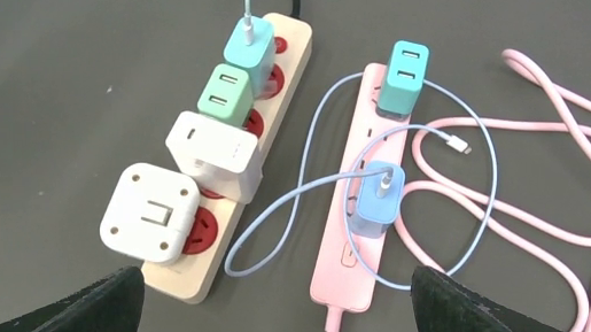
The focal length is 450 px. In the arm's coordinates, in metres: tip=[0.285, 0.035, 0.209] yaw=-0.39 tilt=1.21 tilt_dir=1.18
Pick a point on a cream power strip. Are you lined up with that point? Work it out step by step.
Cream power strip: at (185, 279)
Spot straight below the gripper: (273, 331)
Gap right in the picture ≈ -0.063 m
Gap up in the picture ≈ 0.032 m
Picture right, in the arm's axes = (cos(yaw), sin(yaw)) = (cos(-0.39), sin(-0.39)) = (0.925, -0.380)
Picture up, in the arm's axes = (-sin(yaw), cos(yaw)) = (0.380, 0.925)
Move = gap right × picture right + gap up × picture up = -0.063 × (0.925, -0.380) + 0.032 × (0.380, 0.925) = (-0.046, 0.054) m
Goal = tip + move = (0.285, 0.035) + (-0.046, 0.054) = (0.239, 0.089) m
Length of the move = √((-0.046)² + 0.054²) = 0.071 m
Lined up (within 0.02 m)? 0.071 ≥ 0.02, so no
